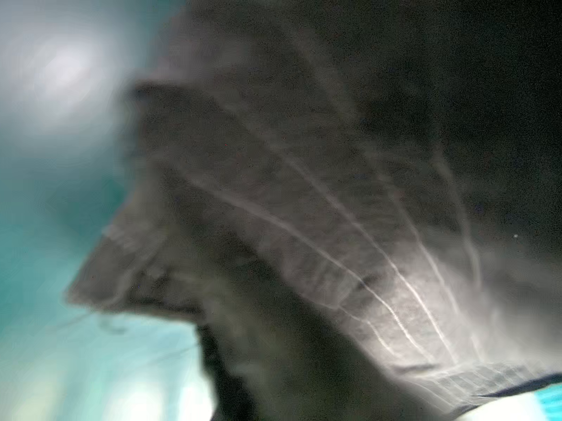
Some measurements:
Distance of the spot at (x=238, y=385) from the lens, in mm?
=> About 66 millimeters
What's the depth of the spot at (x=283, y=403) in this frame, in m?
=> About 0.066 meters
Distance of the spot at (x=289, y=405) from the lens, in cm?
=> About 6.6 centimeters
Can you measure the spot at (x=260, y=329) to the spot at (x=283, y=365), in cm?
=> About 1.2 centimeters
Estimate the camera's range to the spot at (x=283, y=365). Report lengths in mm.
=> About 73 millimeters
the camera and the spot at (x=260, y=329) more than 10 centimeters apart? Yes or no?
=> No
